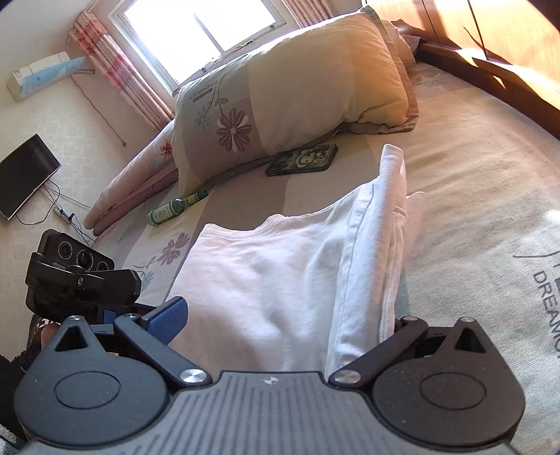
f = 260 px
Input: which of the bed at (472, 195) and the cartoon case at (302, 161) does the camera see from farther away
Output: cartoon case
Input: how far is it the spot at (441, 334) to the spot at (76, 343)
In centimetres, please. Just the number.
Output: 12.7
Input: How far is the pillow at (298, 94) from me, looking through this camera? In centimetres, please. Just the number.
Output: 47.8
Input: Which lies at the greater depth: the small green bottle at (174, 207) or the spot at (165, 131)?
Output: spot at (165, 131)
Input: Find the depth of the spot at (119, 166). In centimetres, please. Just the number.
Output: 237.4
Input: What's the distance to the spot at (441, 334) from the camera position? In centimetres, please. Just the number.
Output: 7.2
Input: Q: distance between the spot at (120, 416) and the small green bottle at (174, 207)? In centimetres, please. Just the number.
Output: 75.4
